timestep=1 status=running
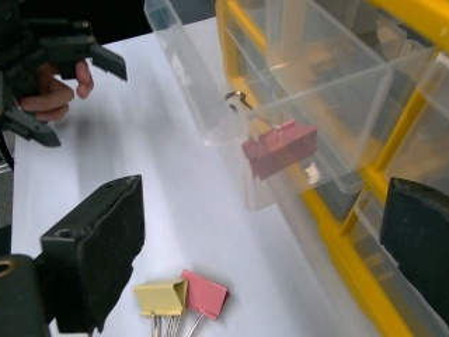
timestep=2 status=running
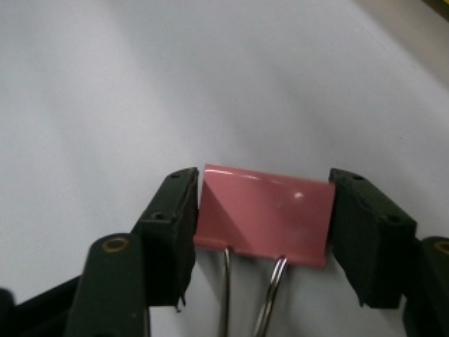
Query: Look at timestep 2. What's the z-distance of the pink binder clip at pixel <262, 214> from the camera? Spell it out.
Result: eighty-six millimetres
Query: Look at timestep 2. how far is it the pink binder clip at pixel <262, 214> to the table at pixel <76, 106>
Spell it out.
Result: one hundred five millimetres
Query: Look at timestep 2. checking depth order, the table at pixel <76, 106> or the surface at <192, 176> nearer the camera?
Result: the surface at <192, 176>
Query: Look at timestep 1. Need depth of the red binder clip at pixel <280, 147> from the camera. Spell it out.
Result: one hundred thirty-two millimetres
